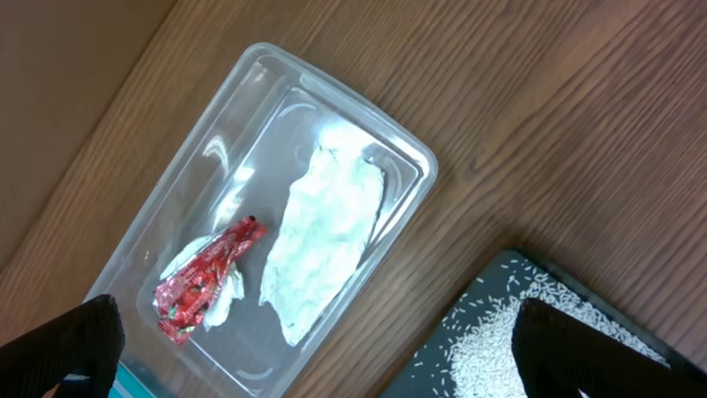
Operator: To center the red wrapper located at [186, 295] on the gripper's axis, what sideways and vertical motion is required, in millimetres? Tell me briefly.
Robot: You'd move 129 millimetres to the left and 208 millimetres down.
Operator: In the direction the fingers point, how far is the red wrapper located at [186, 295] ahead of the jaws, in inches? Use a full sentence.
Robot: Only counting the approach direction, the red wrapper located at [186, 295] is forward of the fingertip plane by 9.5 inches.
